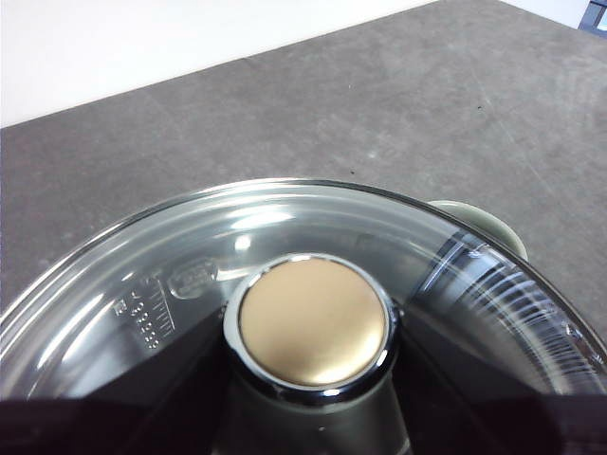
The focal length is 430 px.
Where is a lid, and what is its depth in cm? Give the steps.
Pixel: (161, 274)
Opposite edges: (28, 289), (549, 285)
Size in pixels = √((549 − 28)² + (289 − 285)²) = 521 px
Physical size ≈ 19.3 cm
Depth = focal length × physical size / size in pixels = 430 × 19.3 / 521 = 15.9 cm
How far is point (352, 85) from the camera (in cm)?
59.6
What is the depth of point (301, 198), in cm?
19.7
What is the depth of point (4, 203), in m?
0.417
